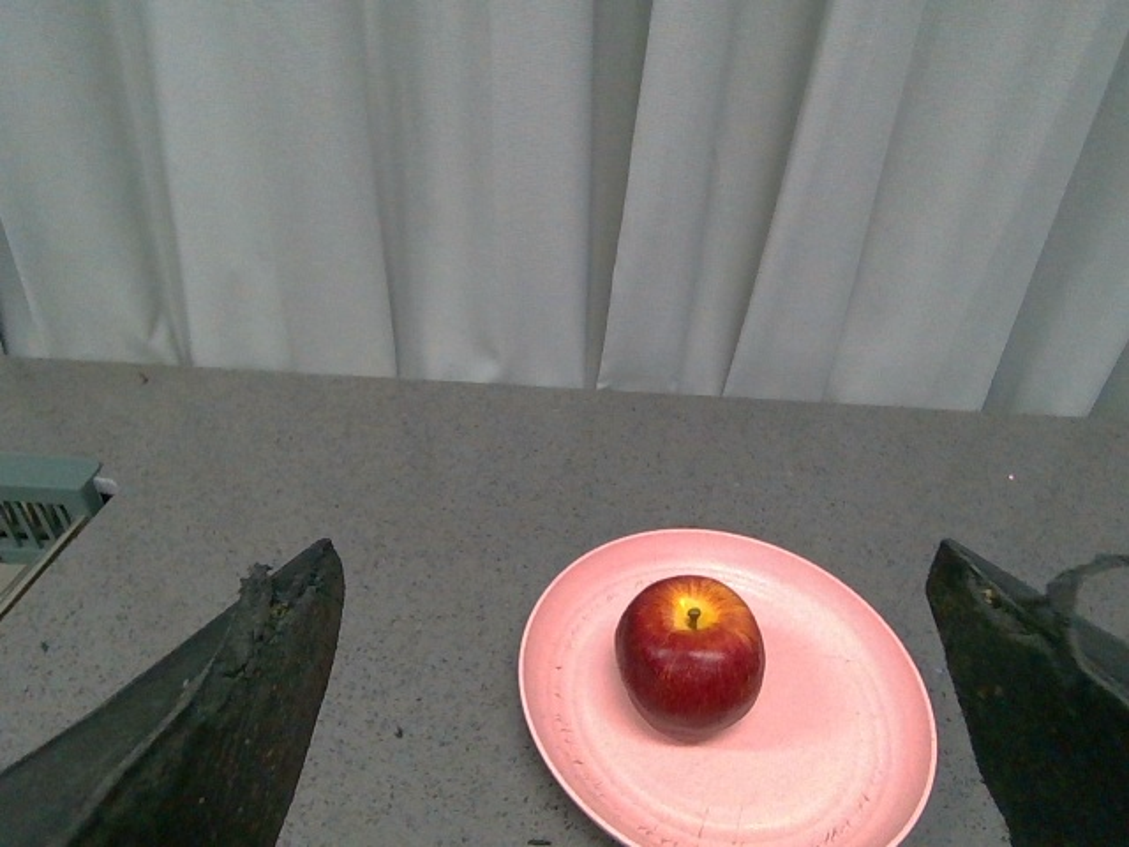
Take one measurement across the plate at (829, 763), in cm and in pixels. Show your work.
Actual size ≈ 22.5 cm
Opposite edges: (521, 688), (925, 688)
Size in the image = 925 - 521 = 404 px
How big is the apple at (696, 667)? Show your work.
Actual size ≈ 8.0 cm
Opposite edges: (654, 582), (726, 726)
Size in the image = √((726 - 654)² + (726 - 582)²) = 161 px
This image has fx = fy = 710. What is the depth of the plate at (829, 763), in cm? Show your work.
Distance from the camera = focal length · actual size / size in the image = 710 · 22.5 / 404 = 39.5 cm
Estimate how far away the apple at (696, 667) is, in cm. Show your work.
Distance from the camera = focal length · actual size / size in the image = 710 · 8.0 / 161 = 35.3 cm
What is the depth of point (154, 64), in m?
0.56
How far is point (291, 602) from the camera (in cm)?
8.3
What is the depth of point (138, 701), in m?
0.07
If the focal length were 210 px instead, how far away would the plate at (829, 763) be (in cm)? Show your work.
Distance from the camera = focal length · actual size / size in the image = 210 · 22.5 / 404 = 11.7 cm
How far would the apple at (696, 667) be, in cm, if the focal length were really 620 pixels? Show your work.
Distance from the camera = focal length · actual size / size in the image = 620 · 8.0 / 161 = 30.8 cm
